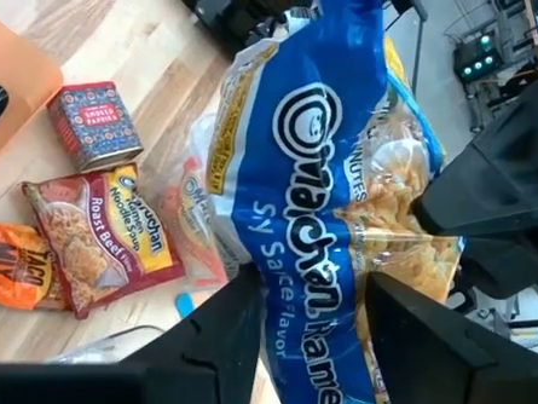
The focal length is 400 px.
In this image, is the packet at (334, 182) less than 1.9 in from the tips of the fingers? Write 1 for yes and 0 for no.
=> 1
